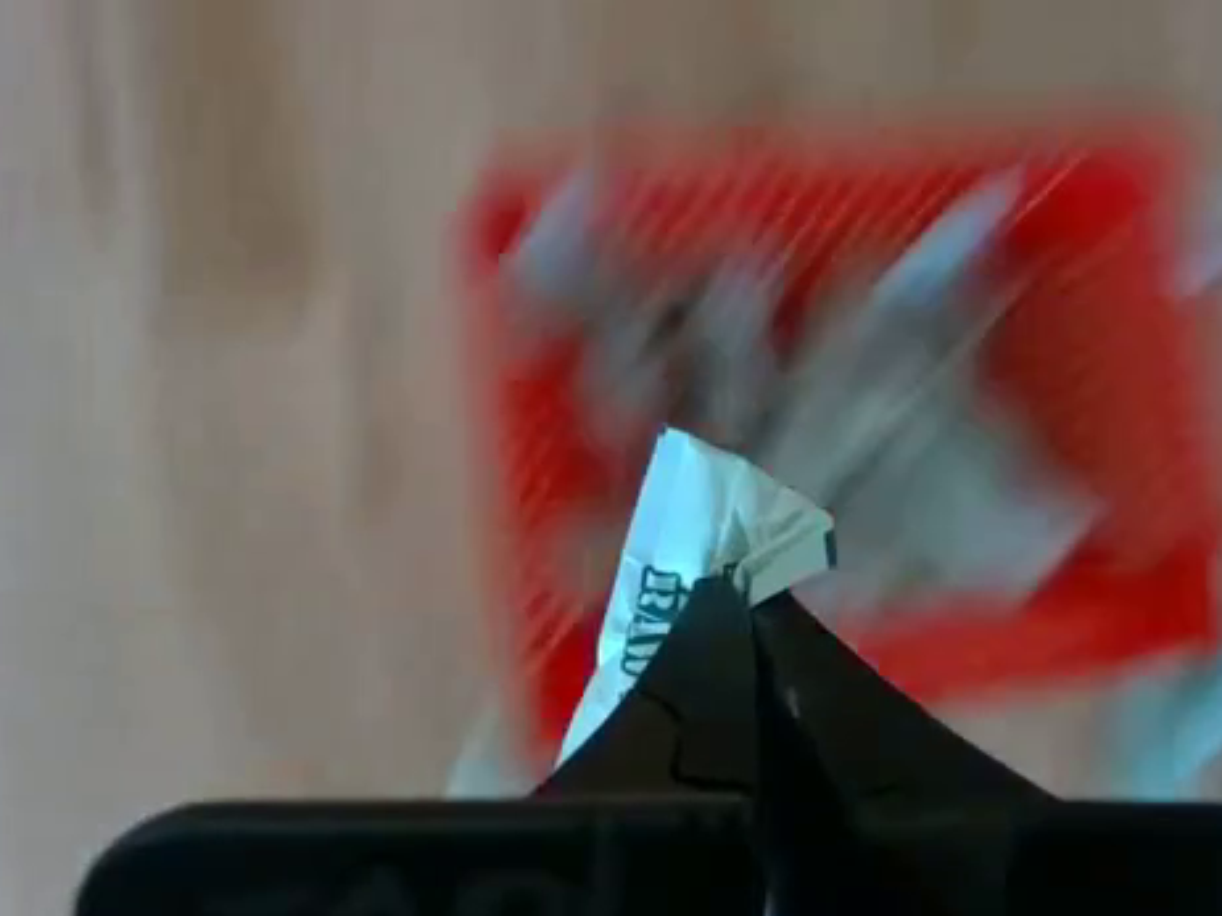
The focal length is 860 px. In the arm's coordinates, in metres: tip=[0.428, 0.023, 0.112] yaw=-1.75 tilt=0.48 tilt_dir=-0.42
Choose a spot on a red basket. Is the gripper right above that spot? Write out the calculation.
Red basket: at (1093, 352)
Going straight down, the gripper lands at: (666, 608)
Offset right in the image ≈ 0.102 m
Offset up in the image ≈ 0.060 m
Image right, in the arm's axes = (cos(yaw), sin(yaw)) = (cos(-1.75), sin(-1.75)) = (-0.178, -0.984)
Image up, in the arm's axes = (-sin(yaw), cos(yaw)) = (0.984, -0.178)
Move = offset right · image right + offset up · image up = 0.102 · (-0.178, -0.984) + 0.060 · (0.984, -0.178) = (0.041, -0.111) m
Target = tip + move = (0.428, 0.023) + (0.041, -0.111) = (0.469, -0.088) m
Distance to move = √(0.041² + (-0.111)²) = 0.118 m
Lined up (within 0.02 m)? 0.118 ≥ 0.02, so no
